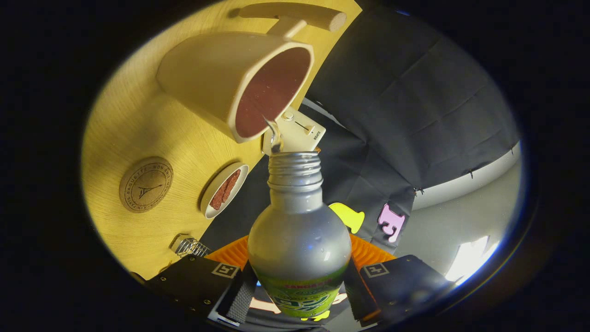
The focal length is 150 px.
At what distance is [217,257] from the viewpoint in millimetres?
77

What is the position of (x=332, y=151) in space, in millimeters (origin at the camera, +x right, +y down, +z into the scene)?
(204, -143, 894)

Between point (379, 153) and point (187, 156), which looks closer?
point (187, 156)

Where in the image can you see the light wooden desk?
[124,124]

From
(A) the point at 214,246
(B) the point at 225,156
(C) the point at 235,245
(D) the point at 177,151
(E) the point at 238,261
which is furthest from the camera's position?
(A) the point at 214,246

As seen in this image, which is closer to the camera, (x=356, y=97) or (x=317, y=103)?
(x=356, y=97)

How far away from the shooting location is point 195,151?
0.597ft

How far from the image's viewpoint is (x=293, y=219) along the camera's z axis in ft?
0.25

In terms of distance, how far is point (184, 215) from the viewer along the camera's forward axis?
239 millimetres

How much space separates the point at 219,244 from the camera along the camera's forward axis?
542 millimetres

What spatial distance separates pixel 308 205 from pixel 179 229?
13.50 inches

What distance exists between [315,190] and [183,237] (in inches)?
15.24

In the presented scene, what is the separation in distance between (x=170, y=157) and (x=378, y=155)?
118.9 centimetres

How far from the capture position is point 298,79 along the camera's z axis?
8.6cm

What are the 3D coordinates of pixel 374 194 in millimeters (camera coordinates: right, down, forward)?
(511, 177, 923)

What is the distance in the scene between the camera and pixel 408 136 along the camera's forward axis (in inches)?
32.03

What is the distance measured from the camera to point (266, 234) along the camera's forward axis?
7.7 centimetres

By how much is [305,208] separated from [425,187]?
1.57 metres
